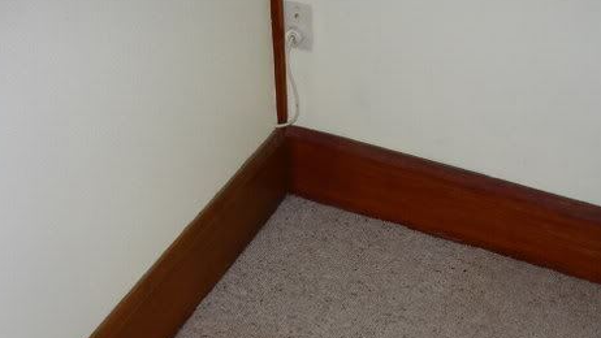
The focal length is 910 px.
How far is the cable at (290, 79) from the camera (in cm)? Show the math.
Opposite edges: (296, 31), (286, 127)
Actual size ≈ 22.4 cm
Size in the image = √((296 - 286)² + (127 - 31)²) = 97 px
Depth = focal length × actual size / size in the image = 910 × 22.4 / 97 = 210.1 cm
